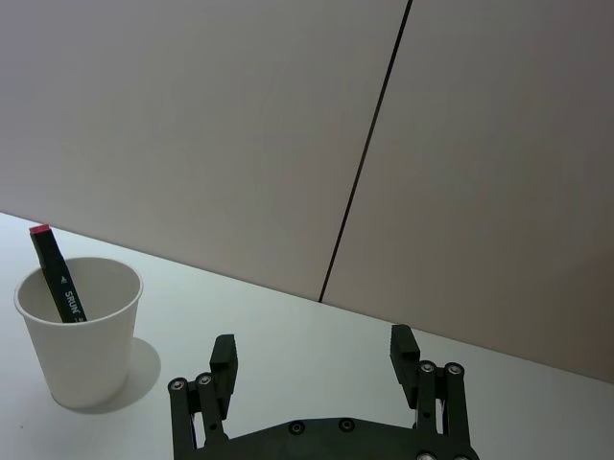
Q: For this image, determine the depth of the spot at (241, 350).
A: 42.3 centimeters
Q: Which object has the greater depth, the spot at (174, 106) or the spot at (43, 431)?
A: the spot at (174, 106)
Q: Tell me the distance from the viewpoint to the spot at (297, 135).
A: 42.8 centimeters
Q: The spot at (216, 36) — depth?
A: 39.5 centimeters
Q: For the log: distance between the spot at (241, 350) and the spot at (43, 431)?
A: 18.6 centimeters
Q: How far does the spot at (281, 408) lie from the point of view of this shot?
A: 37.3 centimeters
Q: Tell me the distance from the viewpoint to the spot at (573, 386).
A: 49.0 centimeters
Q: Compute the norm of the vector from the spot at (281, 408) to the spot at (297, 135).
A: 29.0 centimeters
